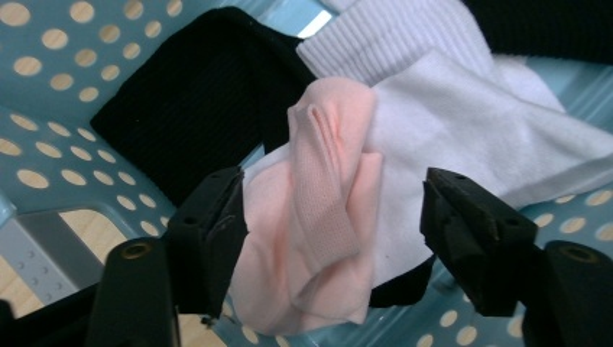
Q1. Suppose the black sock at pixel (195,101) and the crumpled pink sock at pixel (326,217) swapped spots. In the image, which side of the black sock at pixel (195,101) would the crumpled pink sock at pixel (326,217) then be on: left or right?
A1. left

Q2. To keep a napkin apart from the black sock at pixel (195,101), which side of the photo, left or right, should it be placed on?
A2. right

